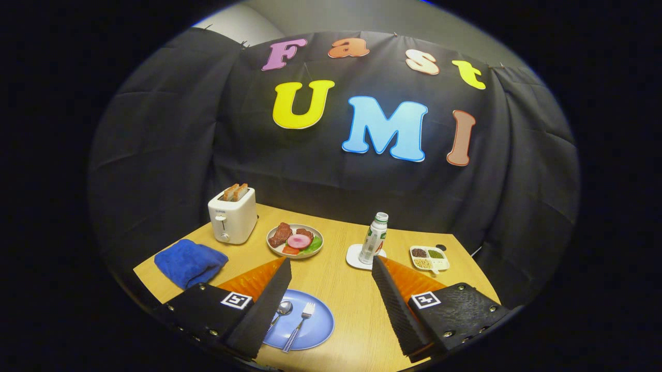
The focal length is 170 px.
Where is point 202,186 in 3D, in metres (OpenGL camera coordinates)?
(-0.791, 0.011, -0.757)

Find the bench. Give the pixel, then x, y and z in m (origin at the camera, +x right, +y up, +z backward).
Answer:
(341, 279), at (0.017, -0.303, -0.415)

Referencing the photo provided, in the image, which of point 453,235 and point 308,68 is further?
point 453,235

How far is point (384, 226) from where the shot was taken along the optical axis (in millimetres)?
456

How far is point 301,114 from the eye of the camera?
0.663 meters

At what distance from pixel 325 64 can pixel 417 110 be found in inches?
20.00

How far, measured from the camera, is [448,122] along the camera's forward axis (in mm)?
568

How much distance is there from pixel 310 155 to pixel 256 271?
2.151 ft

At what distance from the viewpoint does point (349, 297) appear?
0.342m

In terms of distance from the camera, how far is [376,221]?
18.20 inches

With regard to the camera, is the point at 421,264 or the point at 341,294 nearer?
the point at 341,294

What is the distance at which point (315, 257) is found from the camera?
19.88 inches

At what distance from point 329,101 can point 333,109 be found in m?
0.054

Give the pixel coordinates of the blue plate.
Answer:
(318, 325)

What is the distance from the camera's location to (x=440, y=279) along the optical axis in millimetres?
398

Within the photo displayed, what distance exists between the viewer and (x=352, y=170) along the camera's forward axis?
2.305 ft

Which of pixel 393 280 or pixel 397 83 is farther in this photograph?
pixel 397 83

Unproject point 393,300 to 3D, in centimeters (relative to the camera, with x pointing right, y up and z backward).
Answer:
(3.6, -8.1, -7.6)

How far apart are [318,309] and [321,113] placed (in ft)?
2.559
